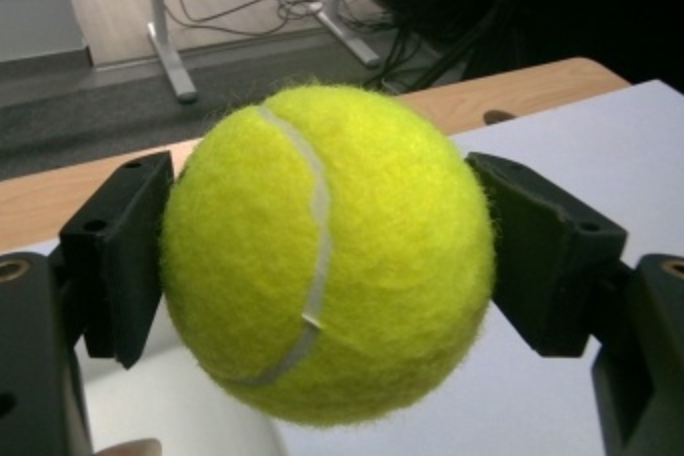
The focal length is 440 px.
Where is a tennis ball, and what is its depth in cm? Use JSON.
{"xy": [327, 235], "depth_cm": 7.2}
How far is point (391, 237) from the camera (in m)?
0.072
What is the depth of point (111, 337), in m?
0.081
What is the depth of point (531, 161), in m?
0.441
